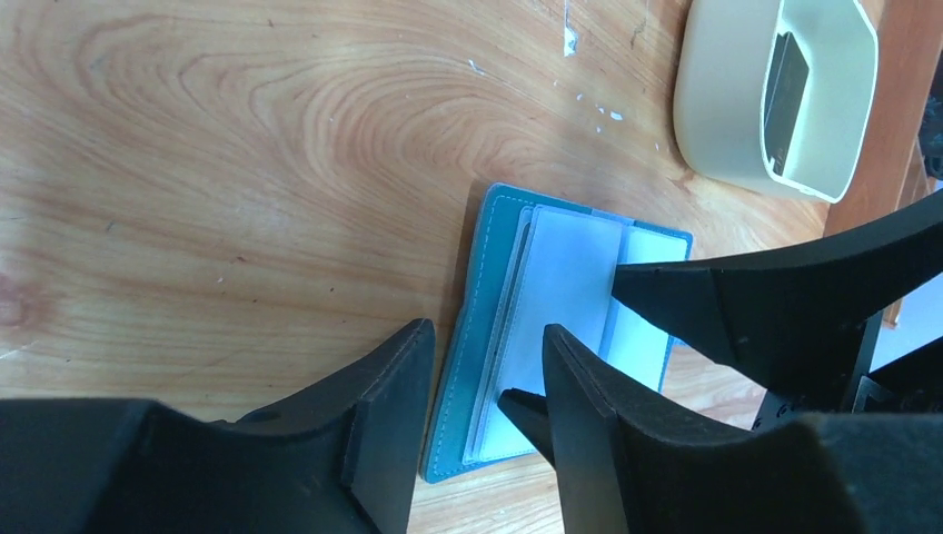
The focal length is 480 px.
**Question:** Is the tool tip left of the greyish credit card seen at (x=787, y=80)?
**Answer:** yes

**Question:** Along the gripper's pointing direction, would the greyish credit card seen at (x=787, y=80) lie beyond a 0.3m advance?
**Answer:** no

